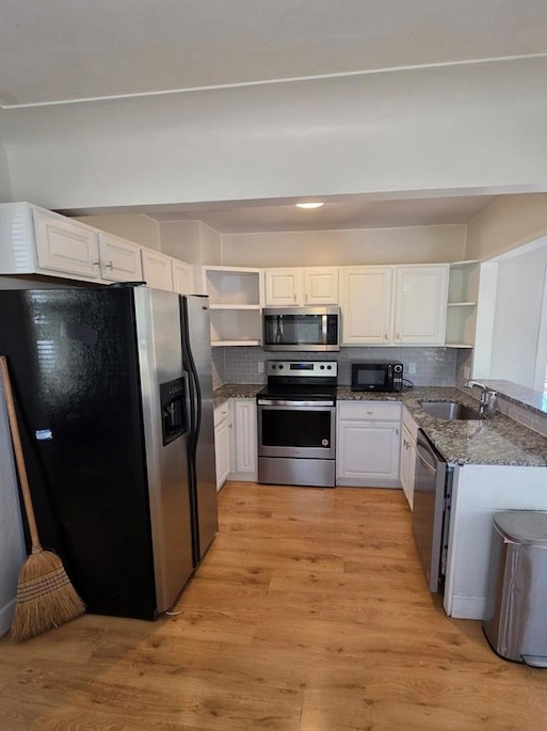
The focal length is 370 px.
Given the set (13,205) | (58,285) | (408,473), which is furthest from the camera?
(408,473)

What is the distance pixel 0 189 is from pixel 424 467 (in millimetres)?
2888

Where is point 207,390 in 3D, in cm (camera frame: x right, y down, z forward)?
(-45, 18, 261)

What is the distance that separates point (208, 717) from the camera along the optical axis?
4.95 feet

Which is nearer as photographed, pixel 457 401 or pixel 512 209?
pixel 512 209

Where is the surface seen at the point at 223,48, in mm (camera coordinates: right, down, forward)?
(-182, -1176, 1456)

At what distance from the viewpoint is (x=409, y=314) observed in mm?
3621

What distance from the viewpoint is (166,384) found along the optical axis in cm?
205

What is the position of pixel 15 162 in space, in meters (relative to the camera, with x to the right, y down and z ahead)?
(-1.39, -1.09, 2.12)

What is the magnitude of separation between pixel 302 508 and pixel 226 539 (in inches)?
29.1

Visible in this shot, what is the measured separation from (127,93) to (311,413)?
2617 mm

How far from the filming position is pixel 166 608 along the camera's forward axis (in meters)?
2.07

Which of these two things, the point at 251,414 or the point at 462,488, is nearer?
the point at 462,488

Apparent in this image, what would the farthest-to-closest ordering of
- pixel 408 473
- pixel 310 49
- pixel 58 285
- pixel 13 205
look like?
pixel 408 473
pixel 58 285
pixel 13 205
pixel 310 49

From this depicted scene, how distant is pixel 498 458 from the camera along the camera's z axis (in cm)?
189

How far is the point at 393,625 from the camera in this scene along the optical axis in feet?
6.36

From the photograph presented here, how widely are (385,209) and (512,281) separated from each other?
153 centimetres

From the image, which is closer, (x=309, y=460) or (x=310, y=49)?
(x=310, y=49)

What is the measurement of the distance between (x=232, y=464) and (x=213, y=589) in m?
1.52

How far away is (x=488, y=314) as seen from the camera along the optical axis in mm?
3193

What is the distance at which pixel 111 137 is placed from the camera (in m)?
2.04

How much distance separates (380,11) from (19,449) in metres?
2.41

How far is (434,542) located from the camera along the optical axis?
208cm
